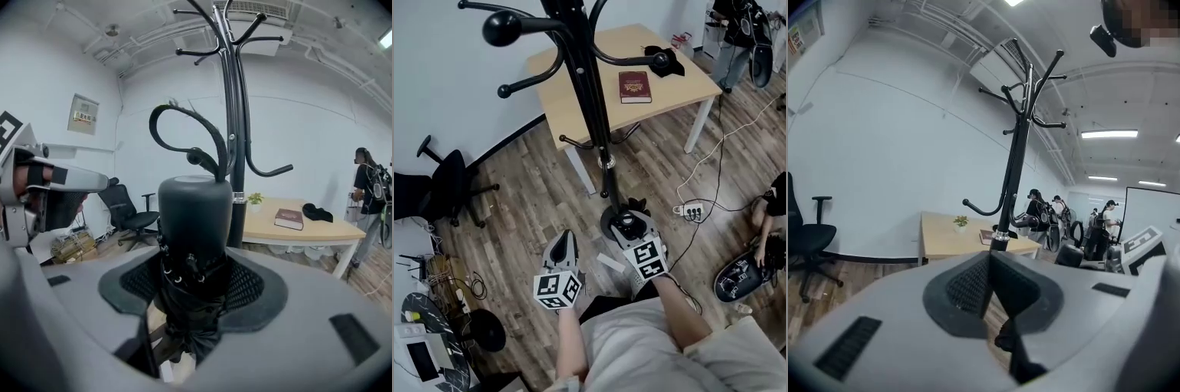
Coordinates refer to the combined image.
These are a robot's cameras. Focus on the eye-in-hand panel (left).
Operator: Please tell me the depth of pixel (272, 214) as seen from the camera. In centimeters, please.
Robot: ~74.1 centimeters
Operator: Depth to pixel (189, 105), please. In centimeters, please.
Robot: ~136.5 centimeters
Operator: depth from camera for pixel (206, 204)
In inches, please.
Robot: ~3.1 inches
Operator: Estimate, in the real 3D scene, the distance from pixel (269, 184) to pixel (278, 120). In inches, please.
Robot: ~33.9 inches
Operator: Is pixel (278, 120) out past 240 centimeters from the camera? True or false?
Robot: False
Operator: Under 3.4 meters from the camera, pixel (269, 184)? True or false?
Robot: True
